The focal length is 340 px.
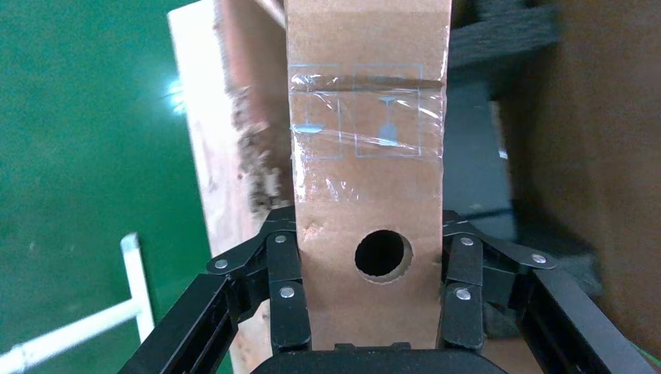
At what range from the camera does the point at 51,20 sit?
493 millimetres

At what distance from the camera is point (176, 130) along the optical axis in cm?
46.9

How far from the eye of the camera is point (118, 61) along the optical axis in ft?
1.56

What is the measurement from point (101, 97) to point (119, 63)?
57mm

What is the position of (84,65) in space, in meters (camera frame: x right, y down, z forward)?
(-0.359, -0.183, 0.489)

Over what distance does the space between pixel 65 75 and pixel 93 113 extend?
2.86 inches

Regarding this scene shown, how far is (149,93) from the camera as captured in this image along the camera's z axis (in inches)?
18.55

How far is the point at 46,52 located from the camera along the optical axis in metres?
0.50

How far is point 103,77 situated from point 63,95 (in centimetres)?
7.7

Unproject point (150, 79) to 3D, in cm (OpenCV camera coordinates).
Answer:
(-25.1, -15.6, 46.9)

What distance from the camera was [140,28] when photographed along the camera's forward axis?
464mm

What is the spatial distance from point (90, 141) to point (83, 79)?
0.09 meters

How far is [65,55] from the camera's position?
49.4 centimetres

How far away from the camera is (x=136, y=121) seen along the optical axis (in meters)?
0.48

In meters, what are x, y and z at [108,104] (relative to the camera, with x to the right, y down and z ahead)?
(-0.322, -0.125, 0.486)

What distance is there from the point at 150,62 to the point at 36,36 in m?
0.20

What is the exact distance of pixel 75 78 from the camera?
49.5 cm
